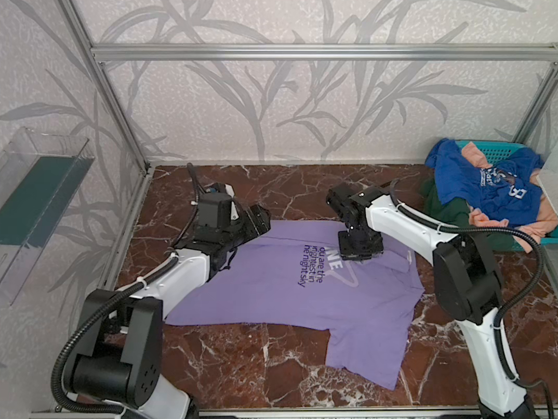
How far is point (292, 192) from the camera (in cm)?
117.6
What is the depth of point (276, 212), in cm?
112.3
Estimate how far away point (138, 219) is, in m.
1.111
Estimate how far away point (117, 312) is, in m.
0.498
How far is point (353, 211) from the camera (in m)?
0.750
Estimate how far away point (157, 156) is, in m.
1.262
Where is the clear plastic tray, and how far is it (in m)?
(41, 172), 0.783 m
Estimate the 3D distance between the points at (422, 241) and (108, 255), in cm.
88.2
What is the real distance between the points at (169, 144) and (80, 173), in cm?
48.9
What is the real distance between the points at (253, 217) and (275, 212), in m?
0.276
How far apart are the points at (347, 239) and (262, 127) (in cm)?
48.1
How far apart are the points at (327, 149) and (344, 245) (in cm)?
43.7
